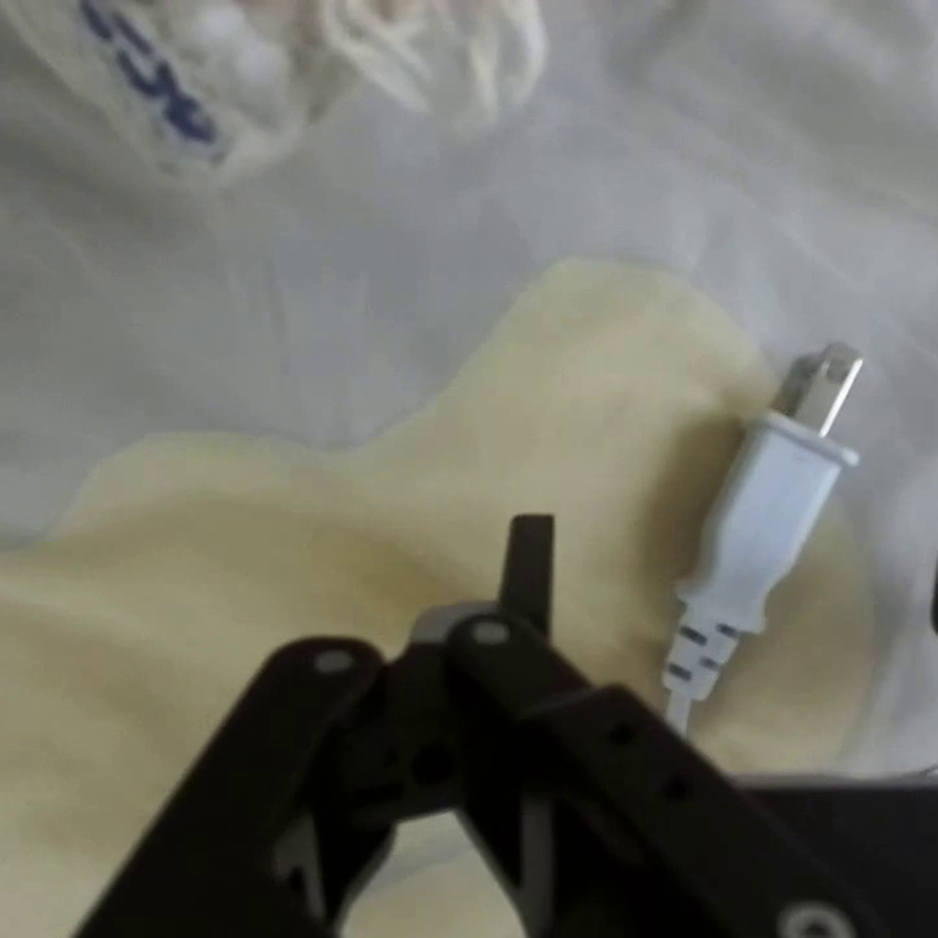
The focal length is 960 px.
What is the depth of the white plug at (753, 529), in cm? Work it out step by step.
Physical size ≈ 7.0 cm
Edges: (664, 685), (856, 352)
Size in the image = √((856 - 664)² + (685 - 352)²) = 384 px
Depth = focal length · physical size / size in the image = 960 · 7.0 / 384 = 17.5 cm
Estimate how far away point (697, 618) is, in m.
0.170
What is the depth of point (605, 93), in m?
0.182
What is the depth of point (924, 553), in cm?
17.7
